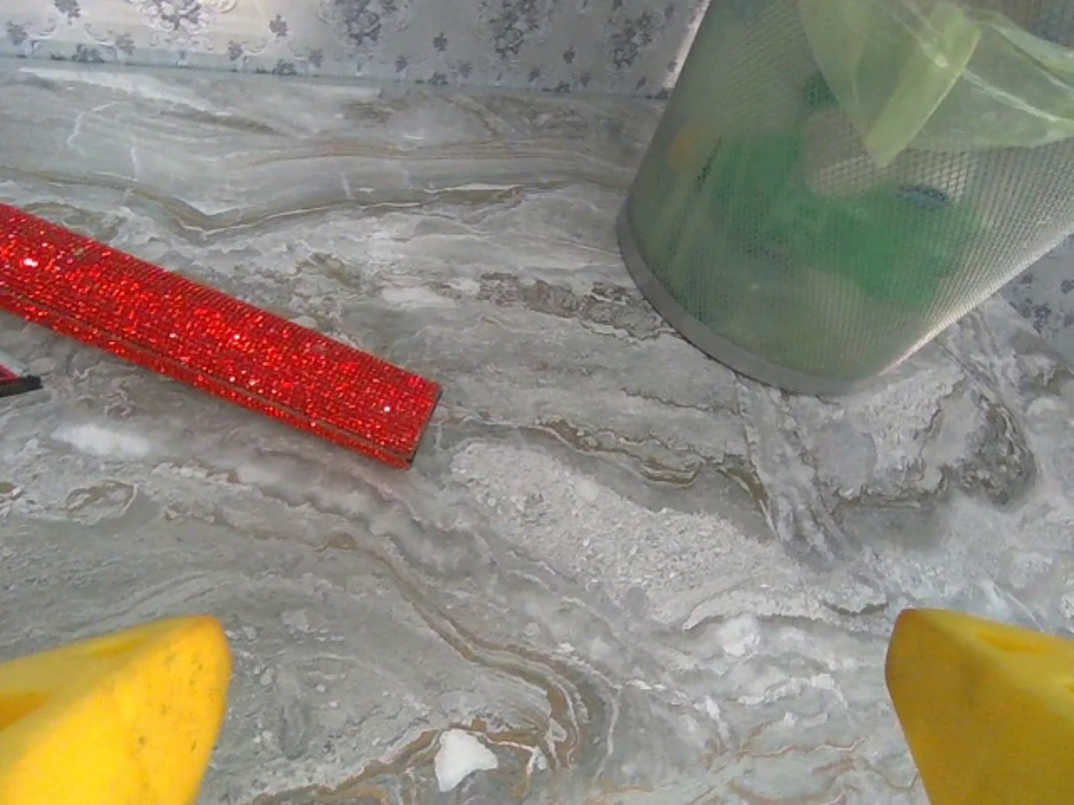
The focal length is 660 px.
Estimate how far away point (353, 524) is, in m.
0.26
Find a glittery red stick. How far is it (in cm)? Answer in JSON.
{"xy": [69, 284], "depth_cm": 24.2}
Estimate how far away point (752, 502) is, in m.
0.34
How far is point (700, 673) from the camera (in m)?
0.27
